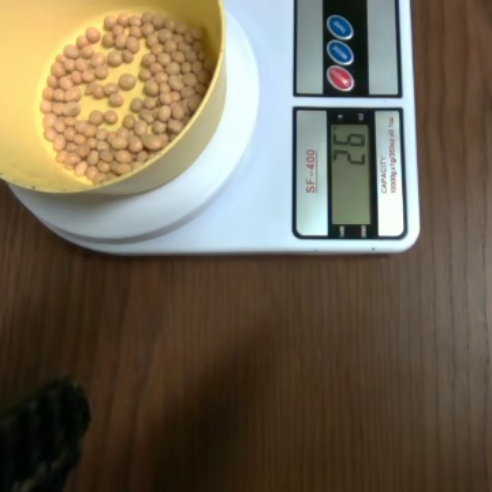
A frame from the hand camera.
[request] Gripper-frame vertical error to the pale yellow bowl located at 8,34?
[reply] up 71 millimetres
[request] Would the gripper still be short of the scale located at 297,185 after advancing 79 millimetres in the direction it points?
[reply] yes
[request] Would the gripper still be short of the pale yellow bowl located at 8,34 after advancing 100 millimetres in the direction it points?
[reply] yes
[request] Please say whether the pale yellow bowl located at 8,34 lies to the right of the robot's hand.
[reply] no
